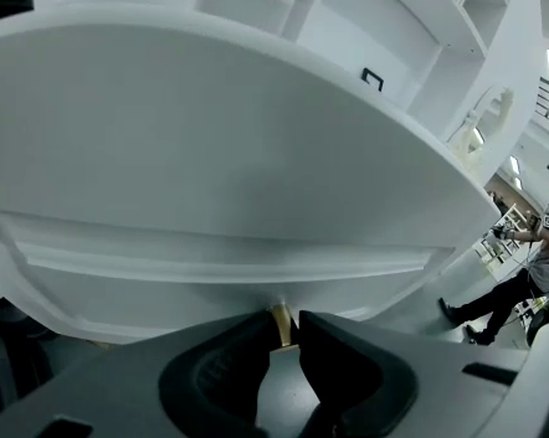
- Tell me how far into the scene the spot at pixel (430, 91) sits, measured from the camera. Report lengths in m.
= 0.652
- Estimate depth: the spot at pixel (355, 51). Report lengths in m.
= 0.565
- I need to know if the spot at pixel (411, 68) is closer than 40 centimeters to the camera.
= Nope.
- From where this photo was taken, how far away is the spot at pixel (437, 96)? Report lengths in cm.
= 62.5
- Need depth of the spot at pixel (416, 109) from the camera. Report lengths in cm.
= 73.8
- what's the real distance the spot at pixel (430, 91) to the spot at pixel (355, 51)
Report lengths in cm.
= 45.7
